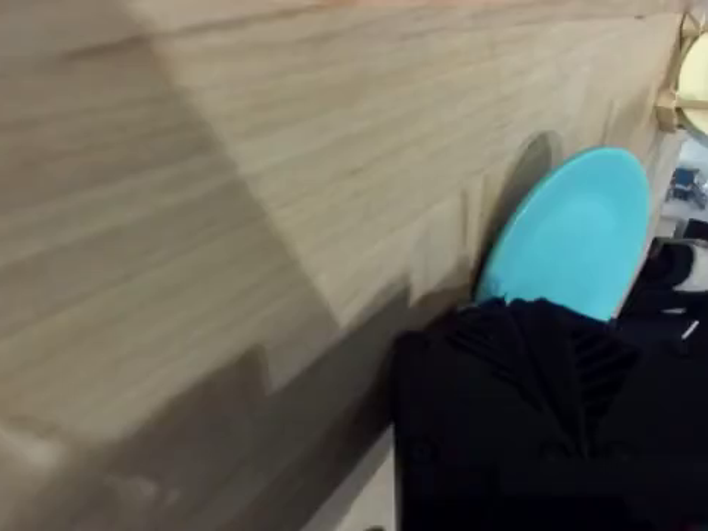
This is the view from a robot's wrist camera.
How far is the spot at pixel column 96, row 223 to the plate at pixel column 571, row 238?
It comes to 199 millimeters.
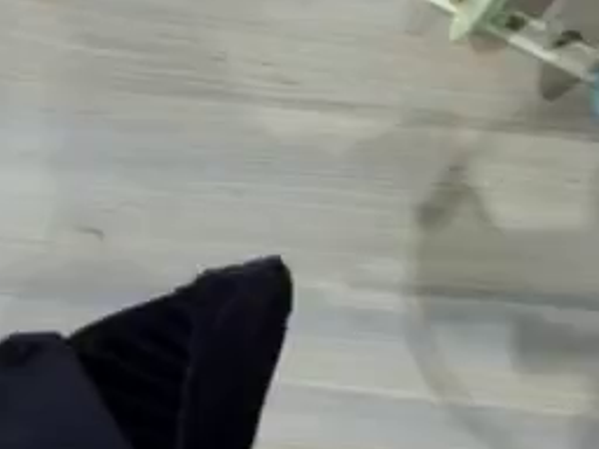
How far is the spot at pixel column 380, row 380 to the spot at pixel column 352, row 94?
It comes to 151 millimeters.
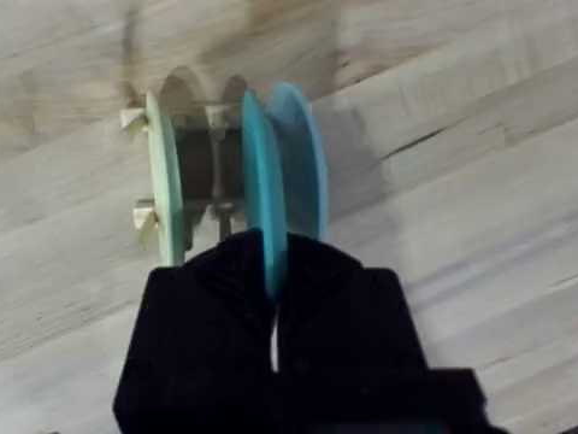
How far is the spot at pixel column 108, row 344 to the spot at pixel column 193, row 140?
It comes to 179 millimeters.
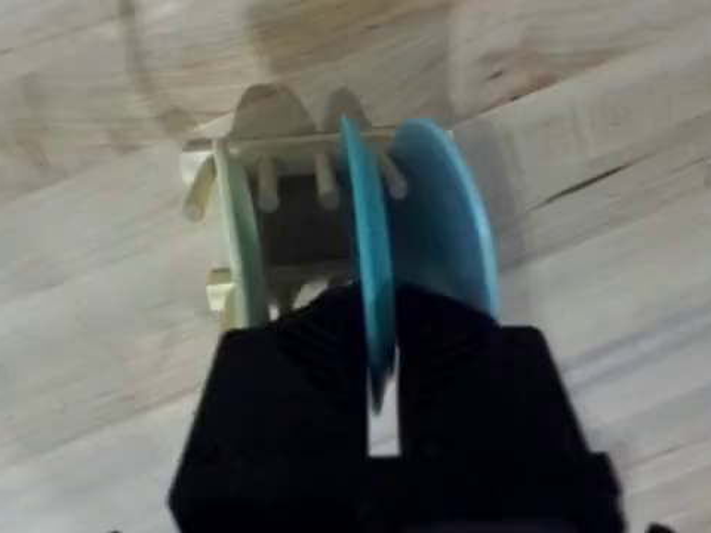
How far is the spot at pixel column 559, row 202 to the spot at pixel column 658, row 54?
It comes to 86 millimeters.
